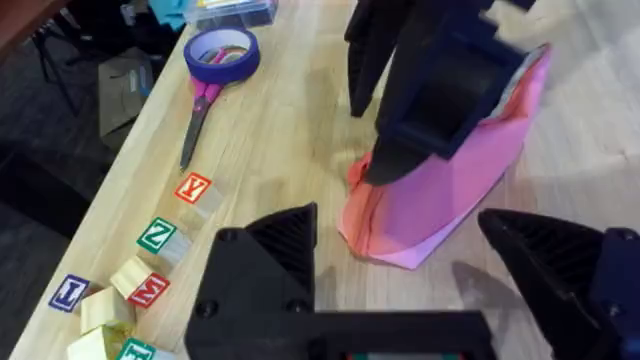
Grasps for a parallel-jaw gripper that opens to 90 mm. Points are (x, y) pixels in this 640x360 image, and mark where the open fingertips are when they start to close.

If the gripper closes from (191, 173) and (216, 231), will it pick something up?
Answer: Yes

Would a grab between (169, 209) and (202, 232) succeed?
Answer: No

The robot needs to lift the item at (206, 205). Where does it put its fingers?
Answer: [[179, 213], [213, 178]]

